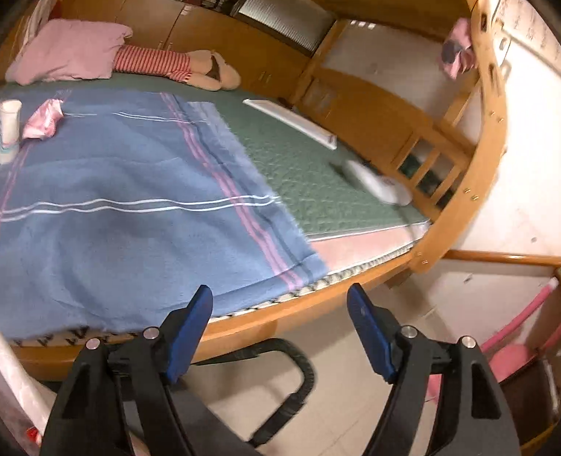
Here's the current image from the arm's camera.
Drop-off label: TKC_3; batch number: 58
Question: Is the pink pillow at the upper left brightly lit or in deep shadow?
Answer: Brightly lit

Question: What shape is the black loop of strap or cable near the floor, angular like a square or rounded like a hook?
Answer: Rounded, like a hook

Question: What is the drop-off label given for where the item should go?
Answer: TKC_3

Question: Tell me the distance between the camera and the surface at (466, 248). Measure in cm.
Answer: Approx. 87.6 cm

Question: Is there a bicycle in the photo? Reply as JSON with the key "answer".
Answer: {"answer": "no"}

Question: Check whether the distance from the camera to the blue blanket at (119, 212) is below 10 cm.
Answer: No

